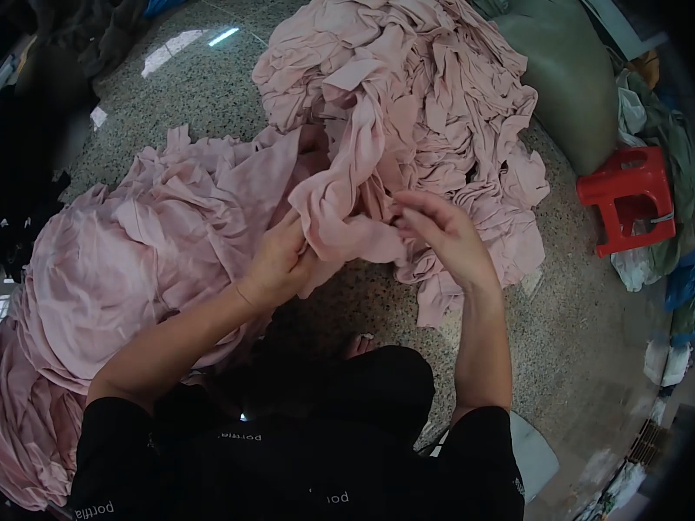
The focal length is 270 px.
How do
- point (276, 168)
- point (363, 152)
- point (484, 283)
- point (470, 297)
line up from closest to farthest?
point (484, 283) < point (470, 297) < point (363, 152) < point (276, 168)

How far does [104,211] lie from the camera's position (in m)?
0.322

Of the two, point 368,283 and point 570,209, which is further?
point 570,209

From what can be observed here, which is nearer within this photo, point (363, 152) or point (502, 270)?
point (363, 152)

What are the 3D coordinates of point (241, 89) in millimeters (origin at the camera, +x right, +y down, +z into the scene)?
(-286, -482, 591)

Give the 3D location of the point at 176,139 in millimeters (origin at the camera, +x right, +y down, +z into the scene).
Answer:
(-446, -323, 547)

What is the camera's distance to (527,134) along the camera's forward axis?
77.6cm

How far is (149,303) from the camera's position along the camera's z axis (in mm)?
289

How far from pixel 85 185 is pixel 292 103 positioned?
0.708m

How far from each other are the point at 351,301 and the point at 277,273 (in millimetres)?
407

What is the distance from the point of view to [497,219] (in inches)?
22.16

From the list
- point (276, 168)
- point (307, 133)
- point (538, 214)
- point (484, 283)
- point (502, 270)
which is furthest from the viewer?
point (538, 214)

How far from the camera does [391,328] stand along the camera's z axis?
0.665 metres

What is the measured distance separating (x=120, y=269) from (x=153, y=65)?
0.768 metres

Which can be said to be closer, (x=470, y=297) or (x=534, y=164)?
(x=470, y=297)

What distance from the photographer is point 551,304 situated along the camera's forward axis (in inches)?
31.03

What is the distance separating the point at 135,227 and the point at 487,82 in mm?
883

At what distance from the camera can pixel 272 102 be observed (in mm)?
473

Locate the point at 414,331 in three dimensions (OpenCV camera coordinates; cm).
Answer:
(18.0, 18.8, 67.4)

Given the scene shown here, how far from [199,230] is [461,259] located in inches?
12.97

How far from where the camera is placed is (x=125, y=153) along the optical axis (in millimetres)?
529

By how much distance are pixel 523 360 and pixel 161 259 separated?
107.2cm

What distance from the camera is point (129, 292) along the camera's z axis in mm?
296
